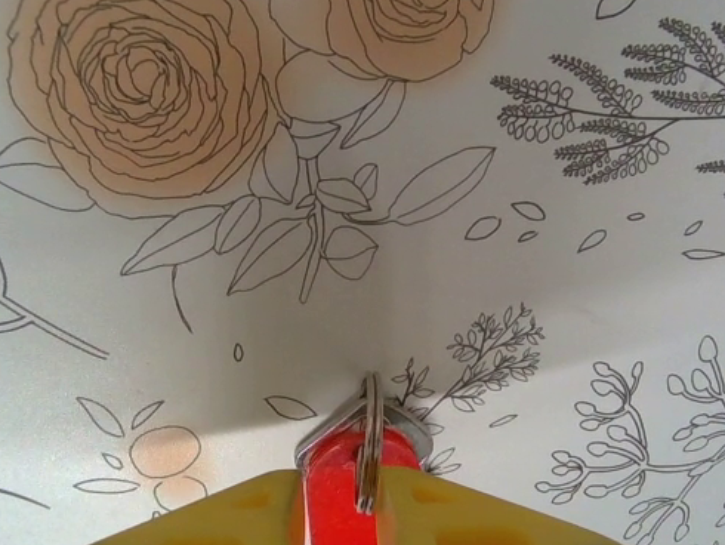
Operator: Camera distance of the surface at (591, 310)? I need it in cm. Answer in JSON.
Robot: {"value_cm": 11.2}
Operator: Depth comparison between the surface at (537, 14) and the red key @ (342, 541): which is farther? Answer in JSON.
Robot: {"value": "red key @ (342, 541)"}
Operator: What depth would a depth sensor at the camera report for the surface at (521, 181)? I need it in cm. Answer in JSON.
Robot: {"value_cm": 10.1}
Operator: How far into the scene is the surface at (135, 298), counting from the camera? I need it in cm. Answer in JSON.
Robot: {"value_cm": 9.4}
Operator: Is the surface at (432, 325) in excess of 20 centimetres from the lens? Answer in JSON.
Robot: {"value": false}
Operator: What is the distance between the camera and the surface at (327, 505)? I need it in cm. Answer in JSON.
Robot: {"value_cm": 11.1}
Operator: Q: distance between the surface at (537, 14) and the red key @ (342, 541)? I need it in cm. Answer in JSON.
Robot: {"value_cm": 10.2}
